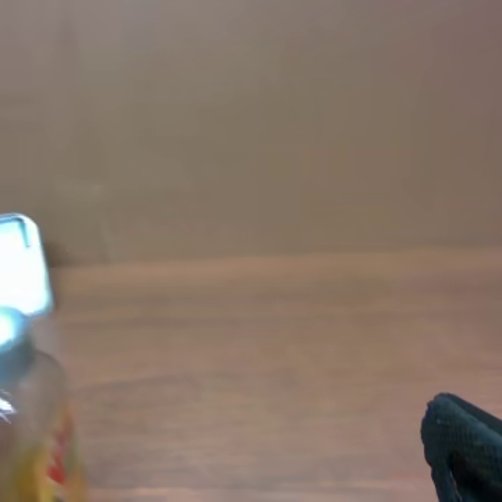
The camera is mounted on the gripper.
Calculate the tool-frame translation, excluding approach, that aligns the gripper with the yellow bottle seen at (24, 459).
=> Left 8.4 cm / down 10.1 cm.
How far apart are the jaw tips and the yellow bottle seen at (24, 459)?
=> About 15.0 cm.
